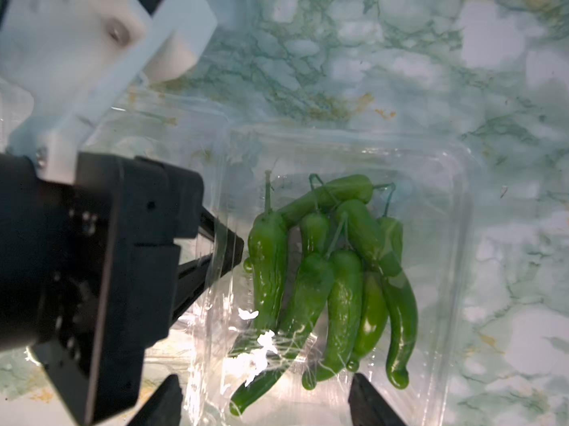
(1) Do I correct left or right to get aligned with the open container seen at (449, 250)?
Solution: right
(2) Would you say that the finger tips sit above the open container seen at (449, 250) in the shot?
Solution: no
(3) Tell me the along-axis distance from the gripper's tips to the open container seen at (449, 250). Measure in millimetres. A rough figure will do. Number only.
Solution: 108
